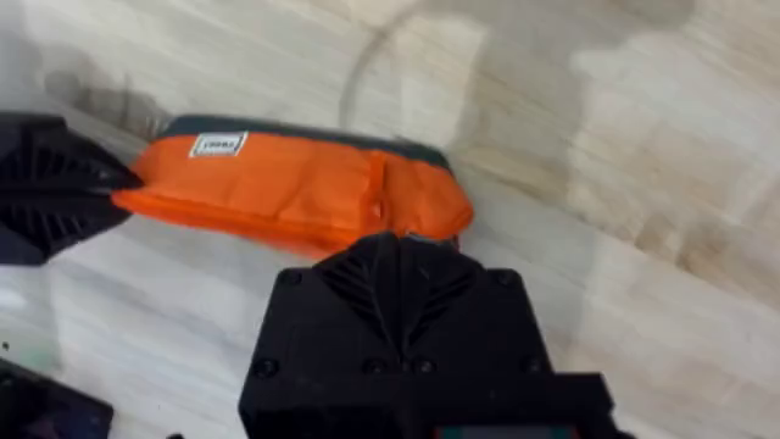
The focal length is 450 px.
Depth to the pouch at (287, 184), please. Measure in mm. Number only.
269
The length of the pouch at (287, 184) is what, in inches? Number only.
8.7
